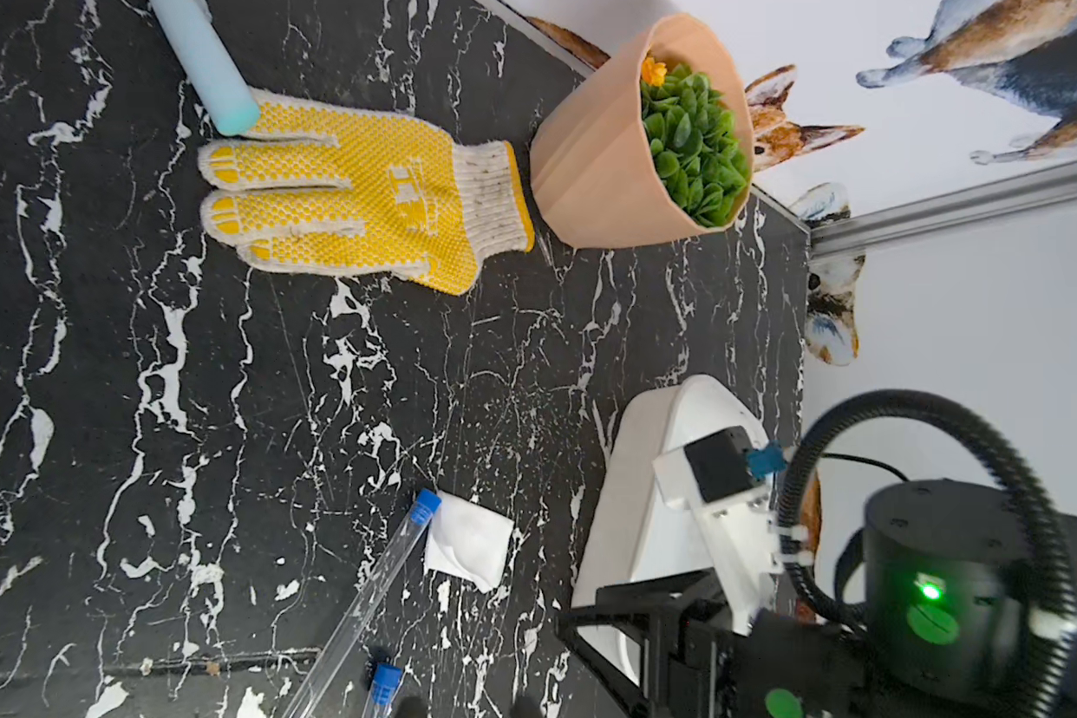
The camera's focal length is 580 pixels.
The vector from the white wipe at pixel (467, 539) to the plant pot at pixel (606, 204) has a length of 0.241 metres.
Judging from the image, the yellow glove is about 0.232 metres long.
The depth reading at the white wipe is 0.412 metres.
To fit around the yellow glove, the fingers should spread 0.105 metres.
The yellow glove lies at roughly 0.356 metres from the camera.
